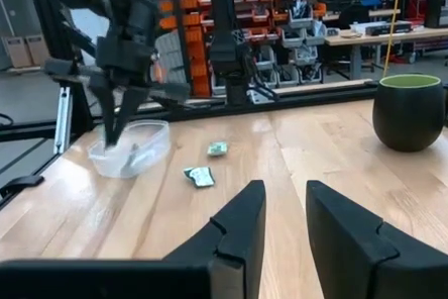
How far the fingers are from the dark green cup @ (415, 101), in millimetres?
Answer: 420 mm
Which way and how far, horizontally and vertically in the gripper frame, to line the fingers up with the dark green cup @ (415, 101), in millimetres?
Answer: right by 219 mm and down by 58 mm
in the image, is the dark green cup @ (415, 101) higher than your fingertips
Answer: yes
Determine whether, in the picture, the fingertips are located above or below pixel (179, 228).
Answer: above
